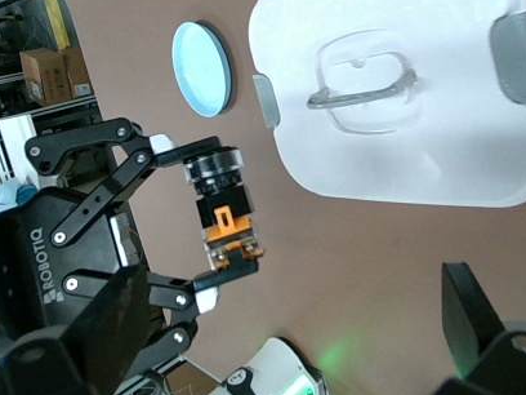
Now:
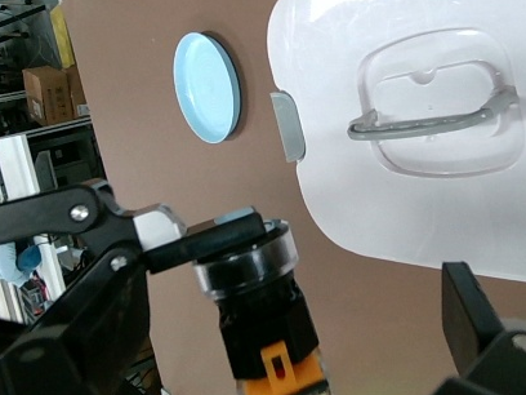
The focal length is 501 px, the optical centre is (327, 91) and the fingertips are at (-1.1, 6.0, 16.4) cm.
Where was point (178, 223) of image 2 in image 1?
[173, 141]
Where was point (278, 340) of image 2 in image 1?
[225, 204]
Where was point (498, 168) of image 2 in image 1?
[408, 126]
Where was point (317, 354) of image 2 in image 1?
[249, 217]
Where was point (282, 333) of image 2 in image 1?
[228, 201]
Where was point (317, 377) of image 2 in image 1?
[246, 227]
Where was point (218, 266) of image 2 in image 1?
[194, 163]
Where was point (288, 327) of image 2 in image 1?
[231, 198]
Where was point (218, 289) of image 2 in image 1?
[195, 177]
